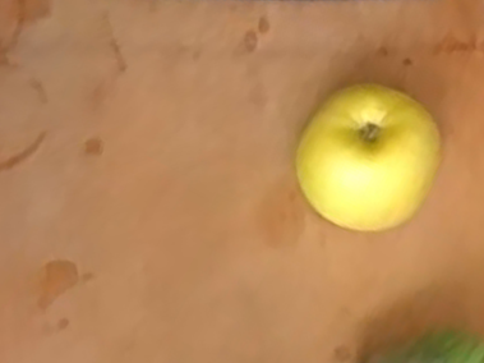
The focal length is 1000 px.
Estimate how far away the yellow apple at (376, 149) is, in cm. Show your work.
Endpoints: (367, 83), (367, 232)
Physical span ≈ 7.5 cm
Apparent span = 232 − 83 = 149 px
Distance from the camera = focal length × physical span / apparent span = 1000 × 7.5 / 149 = 50.3 cm
